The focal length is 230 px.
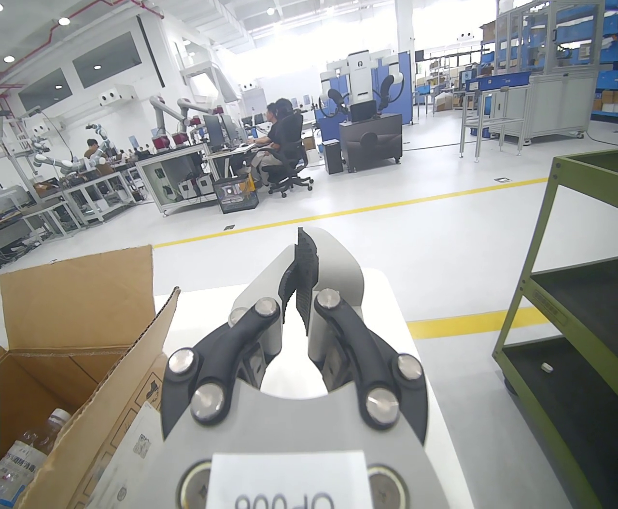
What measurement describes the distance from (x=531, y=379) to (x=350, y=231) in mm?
1632

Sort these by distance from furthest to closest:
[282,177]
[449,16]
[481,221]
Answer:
[449,16], [282,177], [481,221]

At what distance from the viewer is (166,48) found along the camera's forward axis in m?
4.456

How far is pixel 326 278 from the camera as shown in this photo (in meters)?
0.096

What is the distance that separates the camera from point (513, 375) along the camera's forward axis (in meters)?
0.734

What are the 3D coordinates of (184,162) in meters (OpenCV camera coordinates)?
(-1.831, -1.351, 3.613)

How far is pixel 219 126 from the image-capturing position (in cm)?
328.9

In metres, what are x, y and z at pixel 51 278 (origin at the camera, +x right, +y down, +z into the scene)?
(-0.366, 0.046, 0.320)

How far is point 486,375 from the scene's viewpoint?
2.827ft

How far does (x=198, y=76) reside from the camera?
4987 mm

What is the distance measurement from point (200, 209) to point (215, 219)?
2.559 feet

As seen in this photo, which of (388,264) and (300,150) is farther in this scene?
(300,150)

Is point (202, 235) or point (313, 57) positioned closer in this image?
point (202, 235)

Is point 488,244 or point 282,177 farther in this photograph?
point 282,177

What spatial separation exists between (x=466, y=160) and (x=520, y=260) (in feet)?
8.192

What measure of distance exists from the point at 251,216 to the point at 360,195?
56.99 inches

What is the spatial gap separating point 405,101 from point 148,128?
18.768ft

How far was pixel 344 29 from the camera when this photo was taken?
570.7 centimetres

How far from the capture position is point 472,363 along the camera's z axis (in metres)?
0.919

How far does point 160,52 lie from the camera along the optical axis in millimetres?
4486

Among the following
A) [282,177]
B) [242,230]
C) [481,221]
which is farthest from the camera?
[282,177]

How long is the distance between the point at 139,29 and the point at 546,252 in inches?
287.82

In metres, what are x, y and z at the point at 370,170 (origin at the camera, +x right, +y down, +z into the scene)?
(1.154, -1.270, 3.761)
